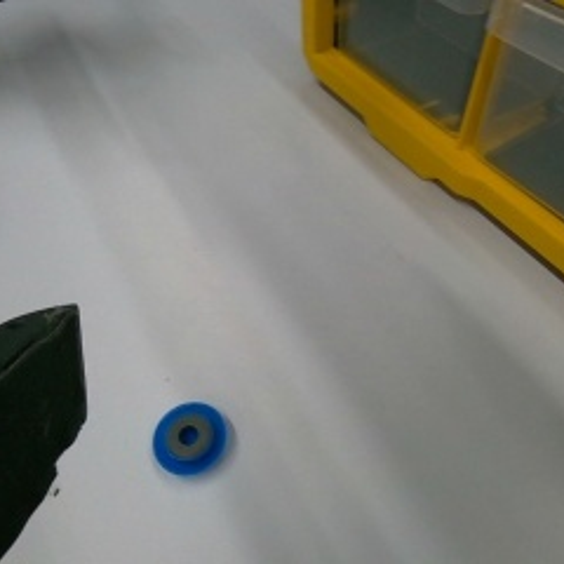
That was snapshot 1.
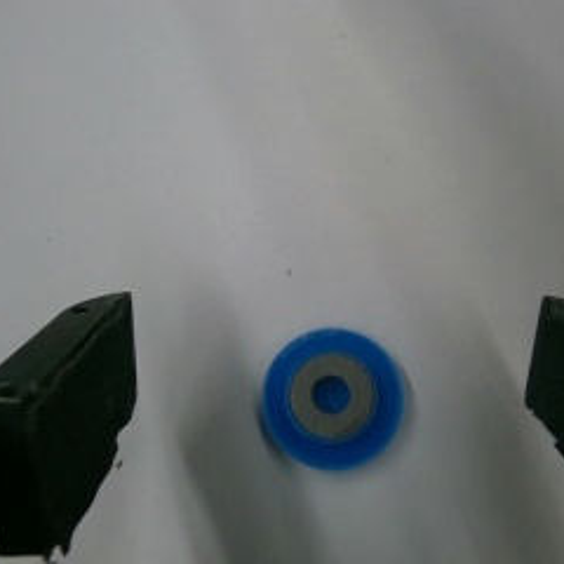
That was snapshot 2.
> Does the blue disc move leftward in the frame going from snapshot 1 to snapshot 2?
No.
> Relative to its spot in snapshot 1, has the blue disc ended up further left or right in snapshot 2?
Right.
